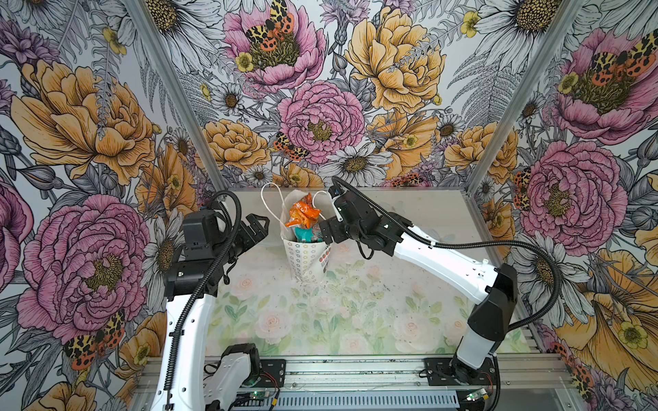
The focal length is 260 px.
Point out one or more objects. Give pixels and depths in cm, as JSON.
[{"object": "aluminium front rail", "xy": [303, 373], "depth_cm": 76.8}]
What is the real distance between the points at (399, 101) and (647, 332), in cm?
89.3
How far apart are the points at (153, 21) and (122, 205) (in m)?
0.543
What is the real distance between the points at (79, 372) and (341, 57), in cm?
107.7
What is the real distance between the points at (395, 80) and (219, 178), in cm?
85.7
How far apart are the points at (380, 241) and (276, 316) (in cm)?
52.6
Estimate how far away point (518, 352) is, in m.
0.799
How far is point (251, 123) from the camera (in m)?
1.013
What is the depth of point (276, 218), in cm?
76.7
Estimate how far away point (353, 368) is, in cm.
78.1
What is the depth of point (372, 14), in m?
0.761
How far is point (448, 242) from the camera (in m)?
1.055
